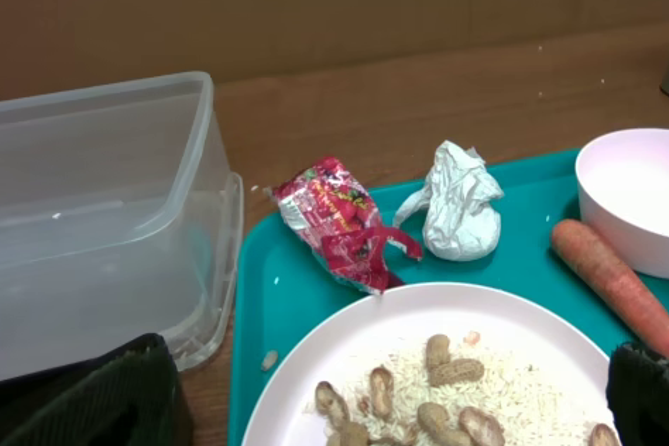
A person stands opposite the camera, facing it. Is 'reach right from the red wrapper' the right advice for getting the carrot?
No.

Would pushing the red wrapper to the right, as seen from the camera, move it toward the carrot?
Yes.

